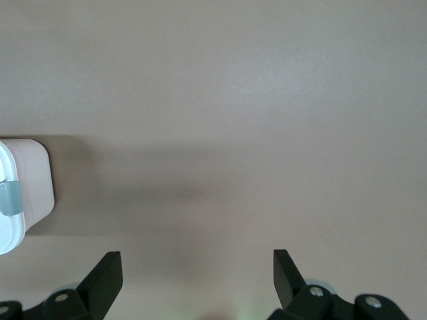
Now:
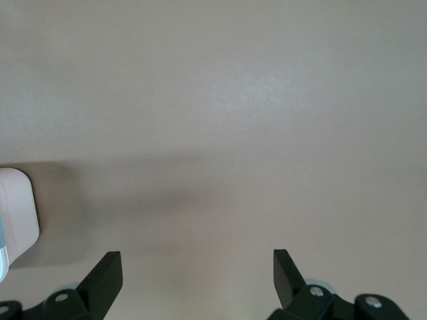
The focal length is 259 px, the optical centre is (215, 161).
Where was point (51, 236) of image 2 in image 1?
[65, 207]
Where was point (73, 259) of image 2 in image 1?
[85, 231]
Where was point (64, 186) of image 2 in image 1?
[79, 160]
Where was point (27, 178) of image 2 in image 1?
[45, 150]
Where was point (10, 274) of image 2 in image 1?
[25, 240]
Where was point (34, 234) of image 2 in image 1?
[49, 204]
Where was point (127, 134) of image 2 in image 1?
[142, 112]
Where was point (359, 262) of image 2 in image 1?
[368, 256]
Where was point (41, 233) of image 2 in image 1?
[56, 203]
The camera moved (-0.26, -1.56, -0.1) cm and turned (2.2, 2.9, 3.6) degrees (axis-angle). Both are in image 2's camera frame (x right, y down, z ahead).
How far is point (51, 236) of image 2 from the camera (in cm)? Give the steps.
Same point in image 1: (65, 207)
Lens distortion: small
Without the rotation = (65, 207) rotated by (-2.2, -2.9, -3.6) degrees = (49, 229)
Parallax in y = 229 - 236 = -7 px, too small to triangulate
Depth ≈ 62.1 cm
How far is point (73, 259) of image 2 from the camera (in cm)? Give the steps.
Same point in image 1: (85, 231)
Lens distortion: small
Without the rotation = (85, 231) rotated by (-2.2, -2.9, -3.6) degrees = (72, 253)
Parallax in y = 253 - 259 = -6 px, too small to triangulate
Depth ≈ 63.1 cm
